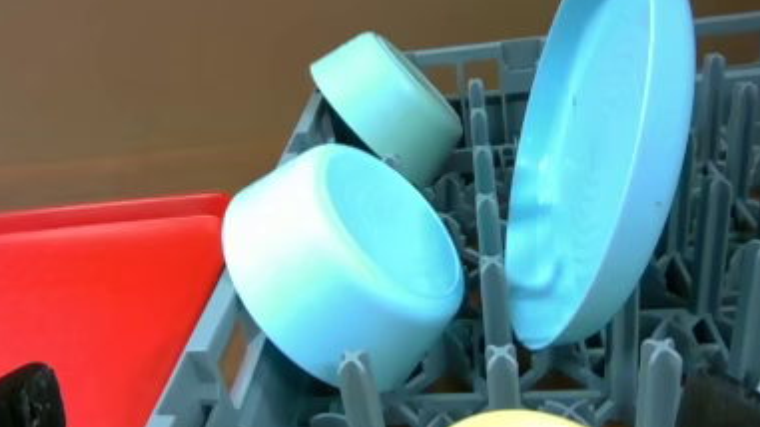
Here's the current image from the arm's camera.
How far would the fingers have to move in a straight line to touch the small white bowl at (344, 262)? Answer: about 6.1 in
